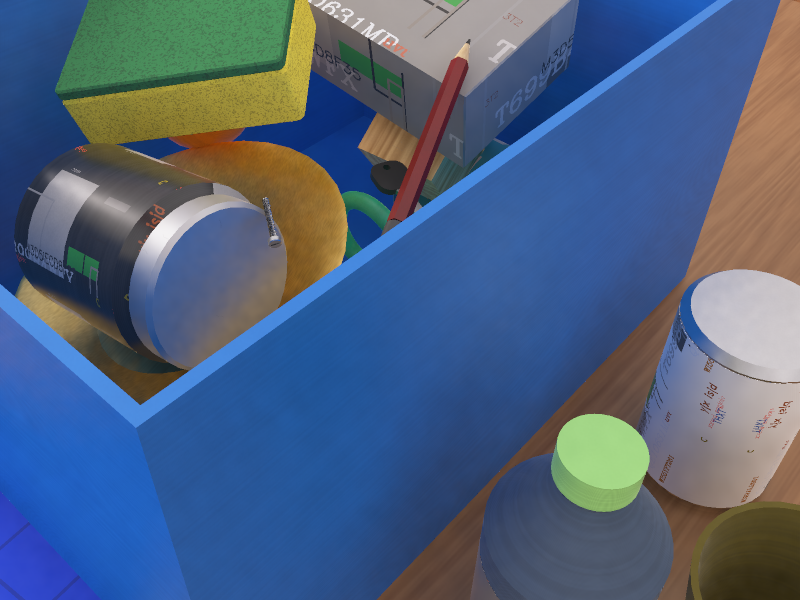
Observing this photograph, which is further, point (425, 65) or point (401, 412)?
point (425, 65)

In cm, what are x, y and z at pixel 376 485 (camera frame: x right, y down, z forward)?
(-0.9, 7.4, 34.1)

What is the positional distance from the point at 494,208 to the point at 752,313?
0.17 meters

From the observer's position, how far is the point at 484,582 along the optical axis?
32.0 cm

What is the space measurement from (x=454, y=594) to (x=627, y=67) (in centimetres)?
25.5

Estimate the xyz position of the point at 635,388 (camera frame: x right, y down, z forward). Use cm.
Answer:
(14.1, 5.3, 51.0)

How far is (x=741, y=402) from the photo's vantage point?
1.276 ft

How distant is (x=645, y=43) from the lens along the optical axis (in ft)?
1.65

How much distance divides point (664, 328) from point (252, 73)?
0.31 meters

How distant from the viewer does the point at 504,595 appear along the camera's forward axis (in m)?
0.30

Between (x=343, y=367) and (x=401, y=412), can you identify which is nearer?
(x=343, y=367)

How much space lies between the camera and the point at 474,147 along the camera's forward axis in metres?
0.46

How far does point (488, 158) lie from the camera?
0.53 m

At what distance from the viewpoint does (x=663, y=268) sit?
0.53 meters

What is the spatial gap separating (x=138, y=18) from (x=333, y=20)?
0.10m

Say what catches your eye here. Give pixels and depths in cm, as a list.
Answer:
- key [389,177]: 45.7 cm
- pencil [429,140]: 38.9 cm

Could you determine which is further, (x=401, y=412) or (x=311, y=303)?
(x=401, y=412)

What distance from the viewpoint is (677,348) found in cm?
40.8
